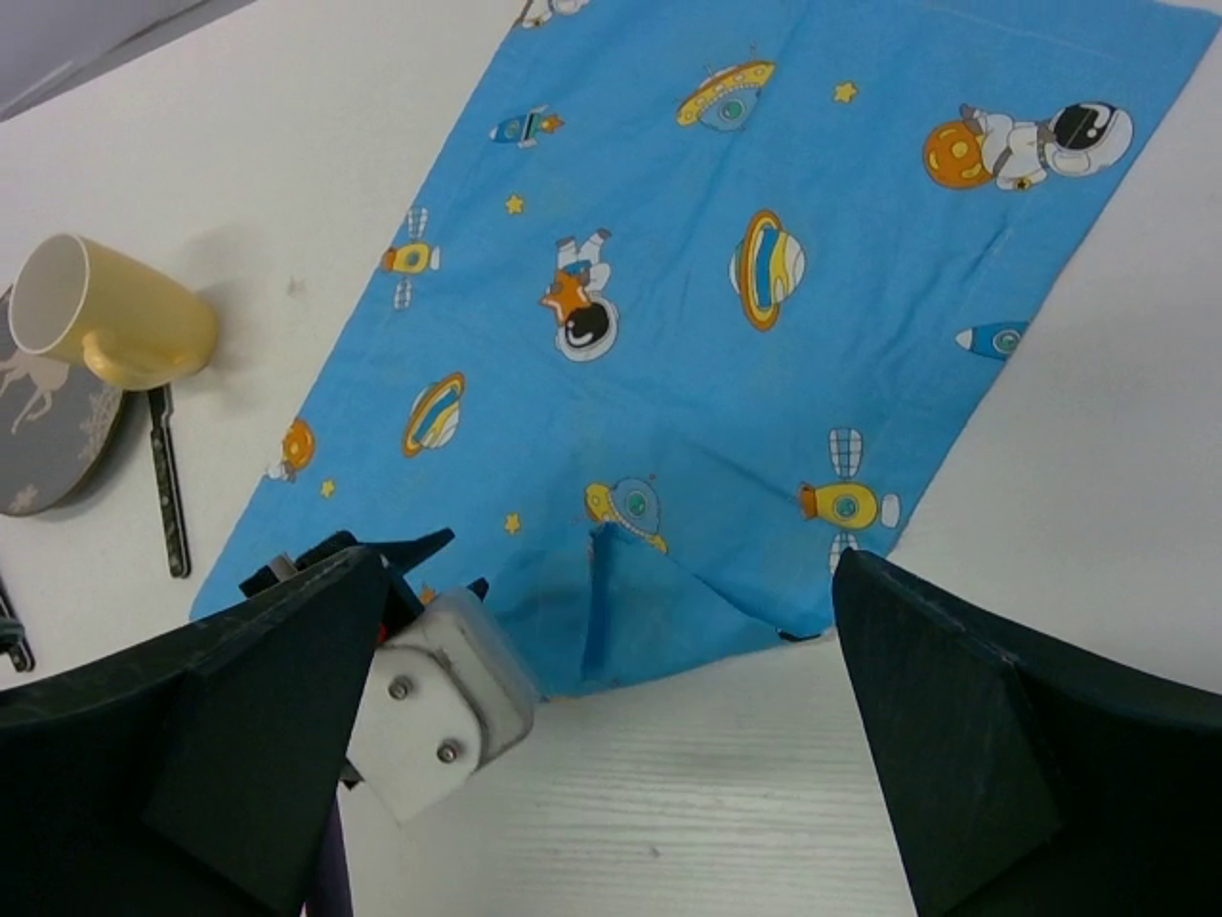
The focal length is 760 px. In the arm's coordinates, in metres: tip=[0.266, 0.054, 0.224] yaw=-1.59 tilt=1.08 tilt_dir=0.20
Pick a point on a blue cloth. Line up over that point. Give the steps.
Blue cloth: at (753, 239)
Going straight down, the gripper lands at: (801, 577)
Offset right in the image ~ -0.014 m
Offset up in the image ~ 0.172 m
Image right, in the arm's axes = (cos(yaw), sin(yaw)) = (cos(-1.59), sin(-1.59)) = (-0.019, -1.000)
Image up, in the arm's axes = (-sin(yaw), cos(yaw)) = (1.000, -0.019)
Move = offset right * image right + offset up * image up = -0.014 * (-0.019, -1.000) + 0.172 * (1.000, -0.019) = (0.172, 0.011) m
New position = tip + move = (0.266, 0.054) + (0.172, 0.011) = (0.438, 0.065) m
Distance to move = sqrt(0.172**2 + 0.011**2) = 0.172 m
Lined up before the move (within 0.02 m)? 0.172 >= 0.02, so no
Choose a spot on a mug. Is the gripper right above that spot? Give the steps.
Mug: at (90, 306)
Going straight down, the gripper lands at: (801, 577)
Offset right in the image ~ -0.395 m
Offset up in the image ~ 0.165 m
Image right, in the arm's axes = (cos(yaw), sin(yaw)) = (cos(-1.59), sin(-1.59)) = (-0.019, -1.000)
Image up, in the arm's axes = (-sin(yaw), cos(yaw)) = (1.000, -0.019)
Move = offset right * image right + offset up * image up = -0.395 * (-0.019, -1.000) + 0.165 * (1.000, -0.019) = (0.173, 0.392) m
New position = tip + move = (0.266, 0.054) + (0.173, 0.392) = (0.439, 0.446) m
Distance to move = sqrt(0.173**2 + 0.392**2) = 0.428 m
Lined up (within 0.02 m)? 0.428 >= 0.02, so no
